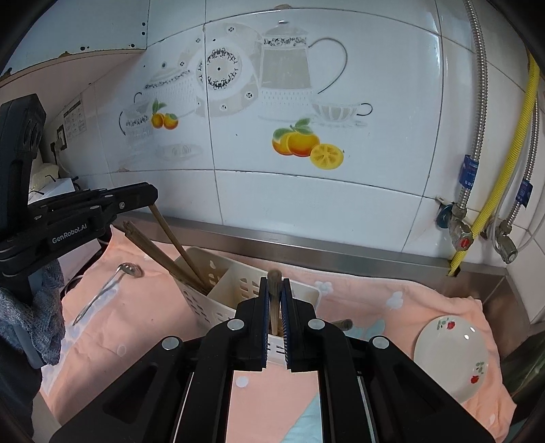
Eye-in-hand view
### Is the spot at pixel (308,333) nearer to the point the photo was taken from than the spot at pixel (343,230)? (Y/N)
Y

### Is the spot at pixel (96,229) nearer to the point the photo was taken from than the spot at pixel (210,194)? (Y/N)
Y

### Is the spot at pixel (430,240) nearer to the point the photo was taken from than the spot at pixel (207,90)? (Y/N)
N

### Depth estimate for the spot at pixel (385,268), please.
about 31.2 centimetres

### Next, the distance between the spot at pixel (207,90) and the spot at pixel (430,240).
about 42.8 centimetres

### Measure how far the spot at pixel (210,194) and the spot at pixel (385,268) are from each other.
about 32.7 centimetres

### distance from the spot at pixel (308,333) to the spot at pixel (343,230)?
about 27.6 centimetres

